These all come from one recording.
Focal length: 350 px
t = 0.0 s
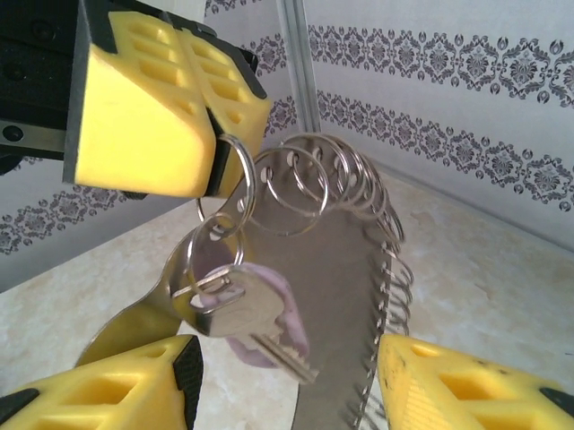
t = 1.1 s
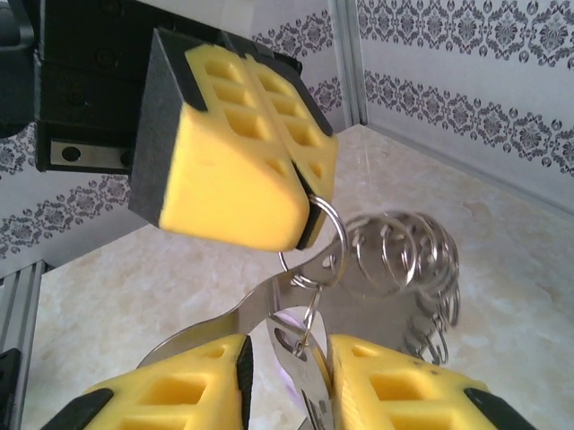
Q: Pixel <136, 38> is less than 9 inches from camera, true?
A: Yes.
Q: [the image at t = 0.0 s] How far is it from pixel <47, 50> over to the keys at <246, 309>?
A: Approx. 4.3 inches.
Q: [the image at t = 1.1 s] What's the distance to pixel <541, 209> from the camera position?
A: Approx. 18.7 inches.
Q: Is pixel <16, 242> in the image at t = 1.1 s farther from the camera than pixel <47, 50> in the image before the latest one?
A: Yes.
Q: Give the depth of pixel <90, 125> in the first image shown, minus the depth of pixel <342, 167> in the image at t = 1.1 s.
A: -23.2 inches.
